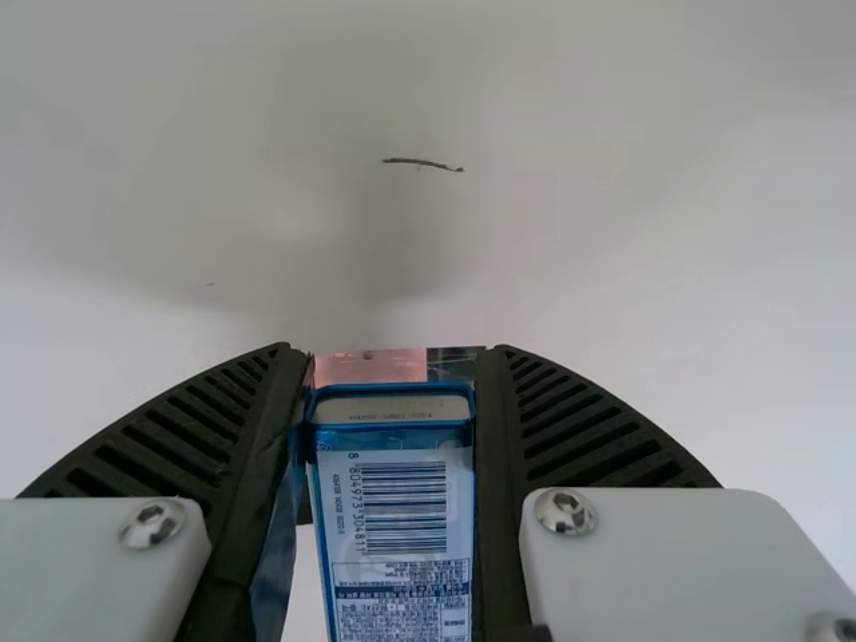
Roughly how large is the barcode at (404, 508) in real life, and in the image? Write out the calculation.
Physical span: about 1.8 cm
Edge pixels: (364, 509), (445, 507)
Apparent span = sqrt((445 - 364)^2 + (509 - 507)^2) = 81 px
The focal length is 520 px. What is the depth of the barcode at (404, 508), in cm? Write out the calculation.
Depth = focal length * physical span / apparent span = 520 * 1.8 / 81 = 11.6 cm
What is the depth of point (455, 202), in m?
0.153
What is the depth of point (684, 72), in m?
0.152
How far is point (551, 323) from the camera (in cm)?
16.9
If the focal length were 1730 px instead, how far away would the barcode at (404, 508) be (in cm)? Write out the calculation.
Depth = focal length * physical span / apparent span = 1730 * 1.8 / 81 = 38.4 cm
